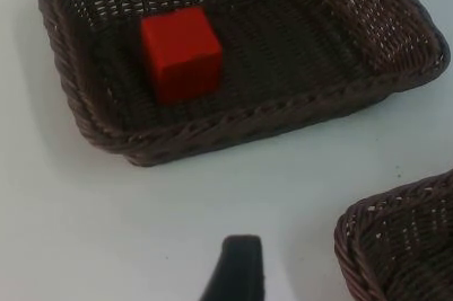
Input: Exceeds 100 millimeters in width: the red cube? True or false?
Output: false
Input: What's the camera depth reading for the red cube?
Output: 511 millimeters
